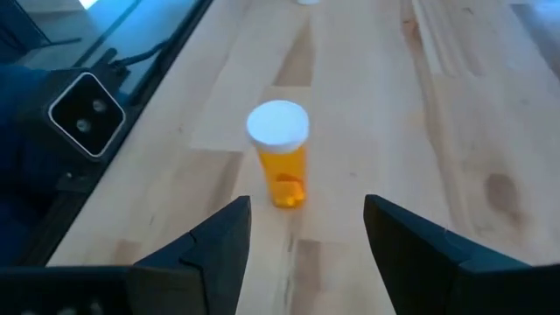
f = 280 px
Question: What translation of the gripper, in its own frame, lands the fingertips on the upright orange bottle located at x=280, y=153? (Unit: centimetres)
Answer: 1.3 centimetres to the left, 1.5 centimetres up, 1.8 centimetres forward

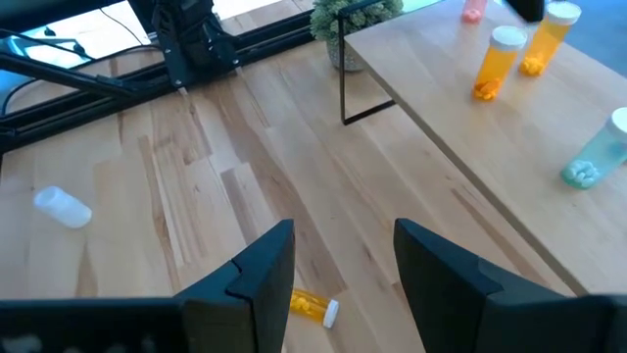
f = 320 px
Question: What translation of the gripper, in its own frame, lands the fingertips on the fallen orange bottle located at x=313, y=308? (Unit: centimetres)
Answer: 1.8 centimetres to the left, 19.9 centimetres down, 17.5 centimetres forward

